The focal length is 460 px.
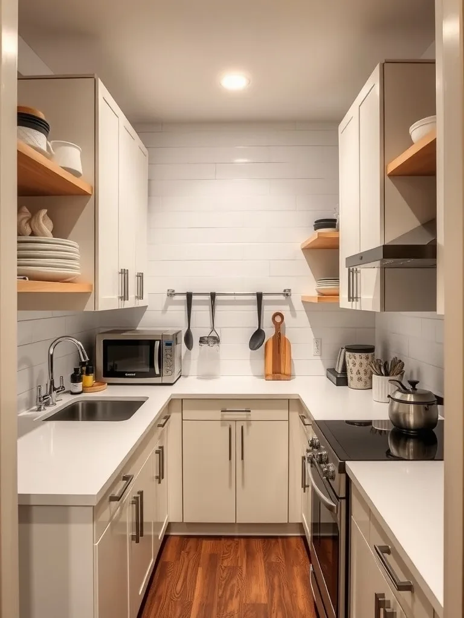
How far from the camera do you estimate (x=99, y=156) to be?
202 cm

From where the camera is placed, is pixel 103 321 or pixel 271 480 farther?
pixel 103 321

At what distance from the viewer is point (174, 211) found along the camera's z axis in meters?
3.24

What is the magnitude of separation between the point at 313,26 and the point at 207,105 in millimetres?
1003

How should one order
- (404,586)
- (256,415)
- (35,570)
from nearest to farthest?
(404,586)
(35,570)
(256,415)

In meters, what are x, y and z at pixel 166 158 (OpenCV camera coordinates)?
(-0.46, -1.06, 3.23)

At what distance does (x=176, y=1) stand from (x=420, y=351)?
6.56ft

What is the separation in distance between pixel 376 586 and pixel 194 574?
1434 millimetres

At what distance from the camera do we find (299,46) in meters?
2.23

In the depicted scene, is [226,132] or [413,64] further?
[226,132]

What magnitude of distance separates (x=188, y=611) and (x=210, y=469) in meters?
0.73

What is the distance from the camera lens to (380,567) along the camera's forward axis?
1213mm

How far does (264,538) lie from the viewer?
2770mm

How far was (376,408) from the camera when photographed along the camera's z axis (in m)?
2.37

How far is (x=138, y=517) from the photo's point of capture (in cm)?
188

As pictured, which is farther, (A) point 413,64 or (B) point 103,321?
(B) point 103,321

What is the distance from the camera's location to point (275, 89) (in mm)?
2688

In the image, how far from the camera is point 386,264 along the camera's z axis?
1.69 meters

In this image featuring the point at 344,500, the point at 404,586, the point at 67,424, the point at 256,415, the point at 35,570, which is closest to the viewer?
the point at 404,586

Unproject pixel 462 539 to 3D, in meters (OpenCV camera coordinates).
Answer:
(0.31, 0.31, 0.62)

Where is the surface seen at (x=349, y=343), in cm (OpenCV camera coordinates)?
(83, 24, 322)

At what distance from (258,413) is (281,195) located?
1.52m

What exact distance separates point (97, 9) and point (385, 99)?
126cm
